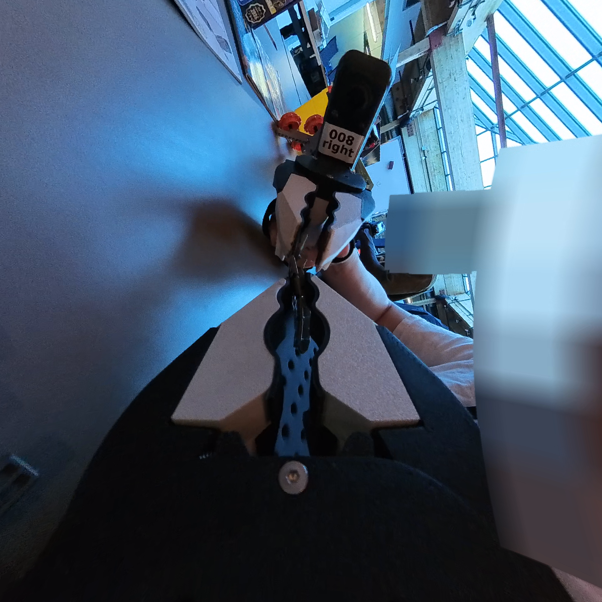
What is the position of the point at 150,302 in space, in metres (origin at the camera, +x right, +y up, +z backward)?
(-0.072, -0.001, -0.120)

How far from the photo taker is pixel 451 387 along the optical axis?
30.1 cm

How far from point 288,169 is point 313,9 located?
336.6 centimetres

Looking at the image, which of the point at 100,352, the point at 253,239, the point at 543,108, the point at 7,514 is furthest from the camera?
the point at 543,108

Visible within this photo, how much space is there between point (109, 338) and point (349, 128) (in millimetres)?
251

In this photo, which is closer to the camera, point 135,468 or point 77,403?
point 135,468

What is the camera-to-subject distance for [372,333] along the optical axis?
3.61 inches

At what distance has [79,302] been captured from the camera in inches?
3.64

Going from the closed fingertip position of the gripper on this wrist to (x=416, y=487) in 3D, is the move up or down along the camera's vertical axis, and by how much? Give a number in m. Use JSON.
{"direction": "down", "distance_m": 0.050}

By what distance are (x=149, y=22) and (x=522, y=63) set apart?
768.6 centimetres

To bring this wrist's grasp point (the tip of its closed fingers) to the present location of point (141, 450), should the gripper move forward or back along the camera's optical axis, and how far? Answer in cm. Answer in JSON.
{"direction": "back", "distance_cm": 9.4}

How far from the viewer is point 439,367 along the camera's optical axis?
13.89 inches

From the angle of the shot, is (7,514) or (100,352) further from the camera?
(100,352)

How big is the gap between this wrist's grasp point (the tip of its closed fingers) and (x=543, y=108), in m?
7.711

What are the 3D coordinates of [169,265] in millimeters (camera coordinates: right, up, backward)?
(-71, 19, -137)

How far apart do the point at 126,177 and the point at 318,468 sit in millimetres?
149

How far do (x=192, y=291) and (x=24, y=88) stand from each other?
0.098m

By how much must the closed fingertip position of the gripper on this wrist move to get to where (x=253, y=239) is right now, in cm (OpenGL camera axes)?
(-4.5, 4.5, -9.1)

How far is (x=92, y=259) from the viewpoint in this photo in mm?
100

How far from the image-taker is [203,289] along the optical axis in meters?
0.158

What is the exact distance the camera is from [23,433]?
0.235 feet

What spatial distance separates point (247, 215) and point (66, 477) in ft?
0.697

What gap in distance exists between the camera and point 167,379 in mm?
75

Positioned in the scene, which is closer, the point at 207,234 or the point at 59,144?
the point at 59,144

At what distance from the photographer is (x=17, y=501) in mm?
68

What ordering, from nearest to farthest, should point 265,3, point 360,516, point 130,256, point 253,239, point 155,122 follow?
point 360,516, point 130,256, point 155,122, point 253,239, point 265,3

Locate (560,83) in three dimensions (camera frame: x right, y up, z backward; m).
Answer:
(4.629, 3.881, -4.501)
